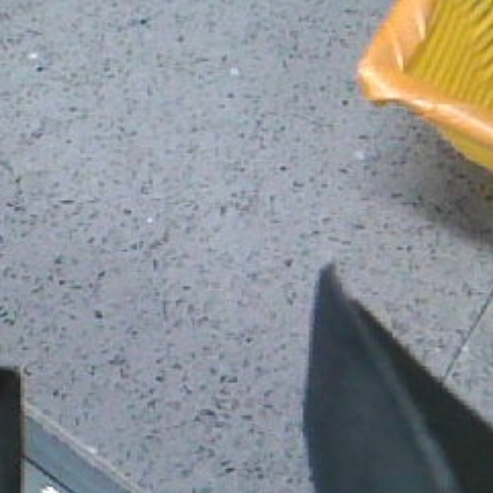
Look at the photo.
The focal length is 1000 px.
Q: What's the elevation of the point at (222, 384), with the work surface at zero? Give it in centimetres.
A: It's 0.0 cm up.
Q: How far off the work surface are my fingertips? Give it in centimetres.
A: The drop is 19.8 cm.
